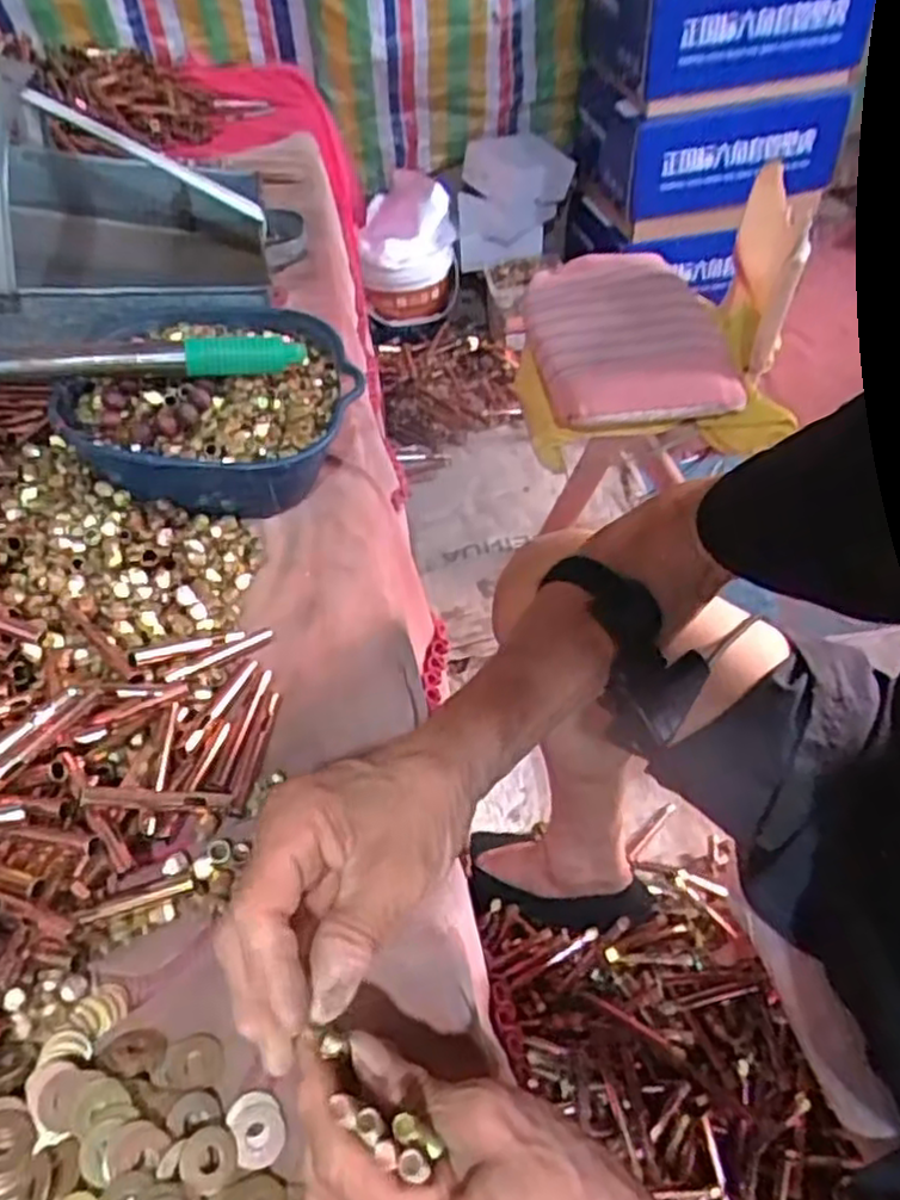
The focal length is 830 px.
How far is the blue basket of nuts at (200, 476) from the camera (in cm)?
67.4
